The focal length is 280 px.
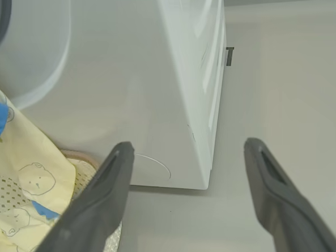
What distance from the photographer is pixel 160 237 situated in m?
0.473

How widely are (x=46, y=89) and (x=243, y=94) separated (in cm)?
42.4

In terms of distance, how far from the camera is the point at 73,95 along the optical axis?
0.336m

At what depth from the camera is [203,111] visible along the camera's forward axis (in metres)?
0.412

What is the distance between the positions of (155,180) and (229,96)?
0.272 metres

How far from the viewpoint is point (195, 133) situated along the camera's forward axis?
14.22 inches

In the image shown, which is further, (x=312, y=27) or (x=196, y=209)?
(x=312, y=27)

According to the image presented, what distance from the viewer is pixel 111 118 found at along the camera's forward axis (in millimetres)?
358

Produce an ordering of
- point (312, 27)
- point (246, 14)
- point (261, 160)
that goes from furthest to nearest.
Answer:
1. point (246, 14)
2. point (312, 27)
3. point (261, 160)

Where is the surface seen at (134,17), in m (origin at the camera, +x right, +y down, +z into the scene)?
(-0.028, -0.091, 0.233)

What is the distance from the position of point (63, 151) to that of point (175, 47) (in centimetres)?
27.8

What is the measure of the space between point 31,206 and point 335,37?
0.784m

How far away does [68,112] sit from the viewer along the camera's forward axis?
1.208 ft

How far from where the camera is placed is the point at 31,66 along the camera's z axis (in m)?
0.337

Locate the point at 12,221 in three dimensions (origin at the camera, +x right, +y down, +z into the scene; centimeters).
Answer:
(-26.1, 16.0, 49.6)

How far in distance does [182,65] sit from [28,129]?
23.9 centimetres

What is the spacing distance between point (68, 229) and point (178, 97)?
0.788 ft

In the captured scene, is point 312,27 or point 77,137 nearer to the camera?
point 77,137

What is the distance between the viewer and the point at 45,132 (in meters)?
0.419

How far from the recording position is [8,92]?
0.390 meters

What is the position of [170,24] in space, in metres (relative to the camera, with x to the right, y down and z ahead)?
(0.002, -0.089, 0.241)

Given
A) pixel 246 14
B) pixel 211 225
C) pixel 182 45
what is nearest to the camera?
pixel 182 45

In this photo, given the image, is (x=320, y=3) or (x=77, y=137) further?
(x=320, y=3)
